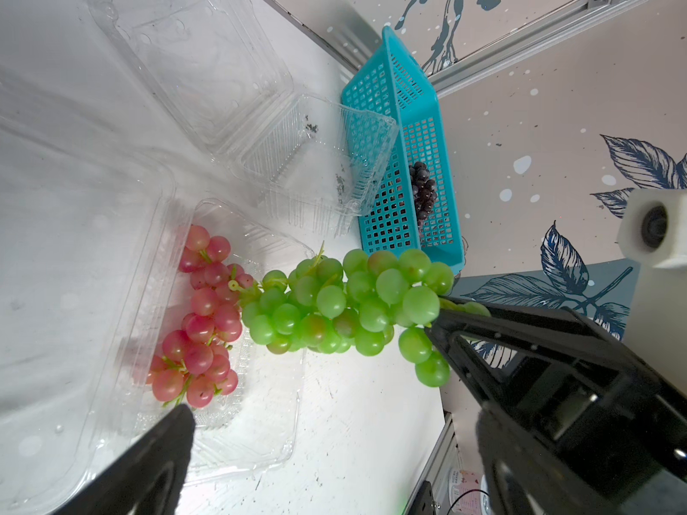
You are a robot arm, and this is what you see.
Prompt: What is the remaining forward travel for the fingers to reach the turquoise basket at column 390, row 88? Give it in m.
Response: 0.398 m.

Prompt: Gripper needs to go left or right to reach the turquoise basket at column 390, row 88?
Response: Right.

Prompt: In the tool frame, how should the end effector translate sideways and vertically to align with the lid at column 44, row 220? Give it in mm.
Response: Left by 174 mm; up by 25 mm.

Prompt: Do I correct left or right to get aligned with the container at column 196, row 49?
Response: Left.

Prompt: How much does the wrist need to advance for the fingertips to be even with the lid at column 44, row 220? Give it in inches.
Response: 4.0 in.

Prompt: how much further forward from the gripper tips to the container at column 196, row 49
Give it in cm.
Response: 26.7 cm.

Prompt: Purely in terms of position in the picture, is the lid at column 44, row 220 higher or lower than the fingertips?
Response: Higher.

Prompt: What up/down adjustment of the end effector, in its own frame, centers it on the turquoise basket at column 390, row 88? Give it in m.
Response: Up by 0.096 m.

